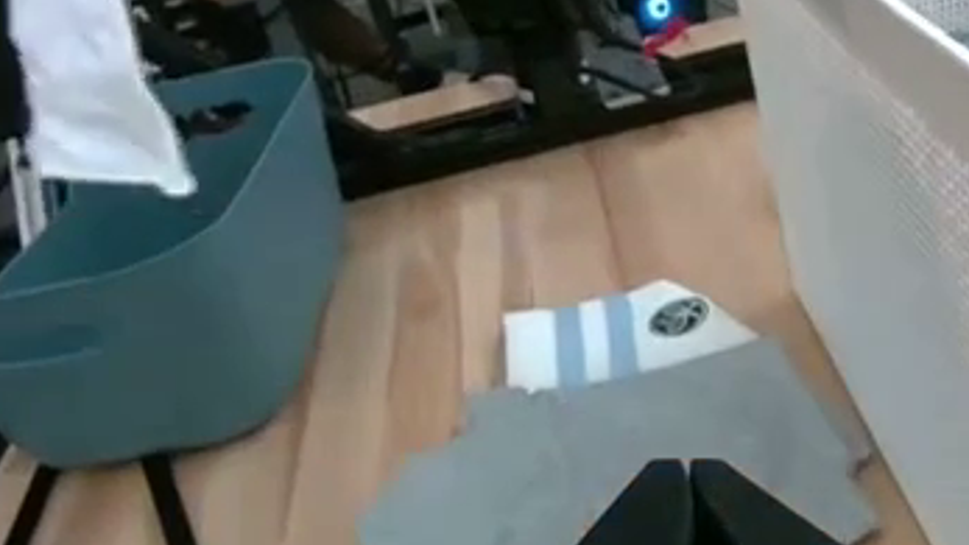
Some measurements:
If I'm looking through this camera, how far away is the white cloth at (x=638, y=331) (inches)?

Approx. 19.2in

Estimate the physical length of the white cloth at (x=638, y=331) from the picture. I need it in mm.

Approx. 120mm

